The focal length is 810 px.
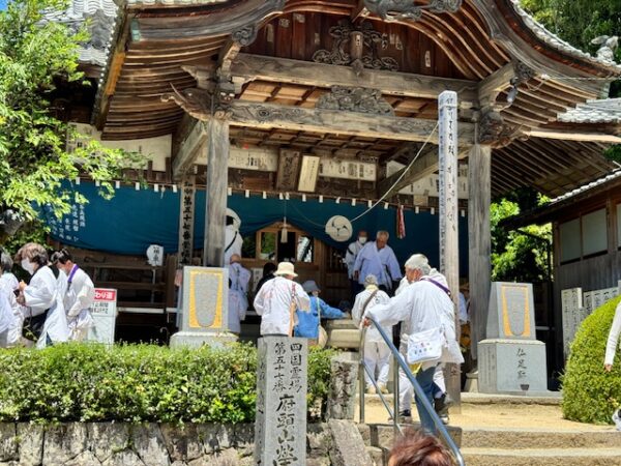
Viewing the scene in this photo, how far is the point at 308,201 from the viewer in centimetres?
1678

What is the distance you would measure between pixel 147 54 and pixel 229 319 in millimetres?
5112

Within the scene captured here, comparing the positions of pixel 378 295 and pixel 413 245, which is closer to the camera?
pixel 378 295

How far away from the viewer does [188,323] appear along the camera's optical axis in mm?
10742

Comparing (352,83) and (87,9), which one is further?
(87,9)

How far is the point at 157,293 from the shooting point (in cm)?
1539

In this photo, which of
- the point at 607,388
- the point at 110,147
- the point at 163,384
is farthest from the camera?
the point at 110,147

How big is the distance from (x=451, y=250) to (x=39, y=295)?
4.92m

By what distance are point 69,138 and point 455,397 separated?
803cm

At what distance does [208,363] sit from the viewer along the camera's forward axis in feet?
26.9

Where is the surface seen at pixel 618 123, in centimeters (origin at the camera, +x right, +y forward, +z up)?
(588, 1554, 209)

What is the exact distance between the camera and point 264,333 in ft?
34.7

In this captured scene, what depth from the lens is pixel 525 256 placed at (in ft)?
71.3

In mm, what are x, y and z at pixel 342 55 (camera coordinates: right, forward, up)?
(486, 12523, 2733)

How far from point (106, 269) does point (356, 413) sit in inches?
291

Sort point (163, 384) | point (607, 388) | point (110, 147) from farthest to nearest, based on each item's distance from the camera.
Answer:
point (110, 147)
point (607, 388)
point (163, 384)

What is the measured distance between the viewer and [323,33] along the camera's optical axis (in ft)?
41.2

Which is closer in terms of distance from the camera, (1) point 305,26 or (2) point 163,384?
(2) point 163,384

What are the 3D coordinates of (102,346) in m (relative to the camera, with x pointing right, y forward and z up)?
(-2.06, 8.09, -1.13)

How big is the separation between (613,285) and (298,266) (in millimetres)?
6287

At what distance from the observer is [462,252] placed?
57.7 feet

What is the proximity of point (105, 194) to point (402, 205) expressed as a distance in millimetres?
6280

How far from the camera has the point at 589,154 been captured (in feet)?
53.4
